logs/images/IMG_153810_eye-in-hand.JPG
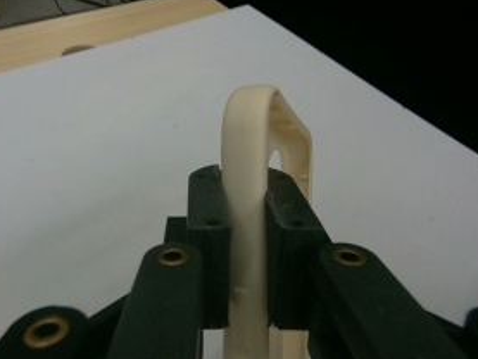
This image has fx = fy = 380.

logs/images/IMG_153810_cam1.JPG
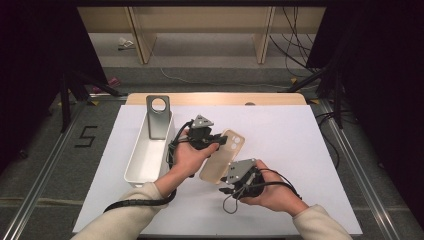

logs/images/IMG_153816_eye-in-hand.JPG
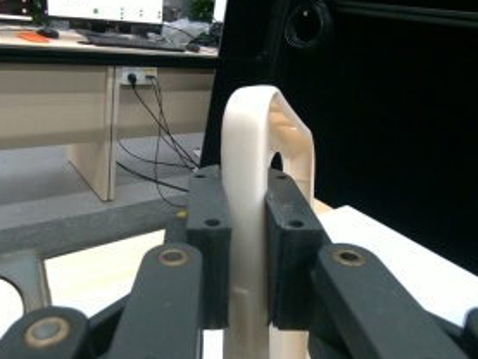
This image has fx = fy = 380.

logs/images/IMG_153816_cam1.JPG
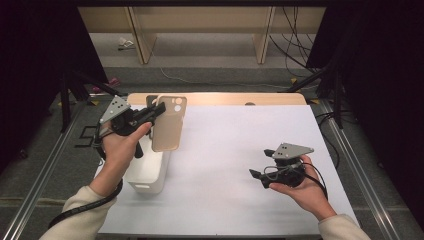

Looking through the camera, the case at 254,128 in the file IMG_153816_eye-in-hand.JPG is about 9 cm away.
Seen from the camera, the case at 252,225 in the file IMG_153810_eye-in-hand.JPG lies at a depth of 9 cm.
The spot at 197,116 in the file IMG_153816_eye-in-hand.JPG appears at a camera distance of 189 cm.
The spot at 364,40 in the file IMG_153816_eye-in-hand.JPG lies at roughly 123 cm from the camera.
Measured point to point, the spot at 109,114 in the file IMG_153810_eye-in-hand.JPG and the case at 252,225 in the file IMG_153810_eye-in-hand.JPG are 26 cm apart.
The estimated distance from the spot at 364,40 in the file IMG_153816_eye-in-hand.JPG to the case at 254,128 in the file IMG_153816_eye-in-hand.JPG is 128 cm.
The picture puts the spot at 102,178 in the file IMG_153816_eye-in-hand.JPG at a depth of 178 cm.
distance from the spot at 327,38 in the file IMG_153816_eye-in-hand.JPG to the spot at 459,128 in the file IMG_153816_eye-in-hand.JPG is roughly 49 cm
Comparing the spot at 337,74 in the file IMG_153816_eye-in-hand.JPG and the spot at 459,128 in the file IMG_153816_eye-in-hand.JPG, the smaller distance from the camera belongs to the spot at 459,128 in the file IMG_153816_eye-in-hand.JPG.
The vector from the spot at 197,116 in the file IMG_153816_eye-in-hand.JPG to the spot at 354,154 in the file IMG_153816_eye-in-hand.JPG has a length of 87 cm.
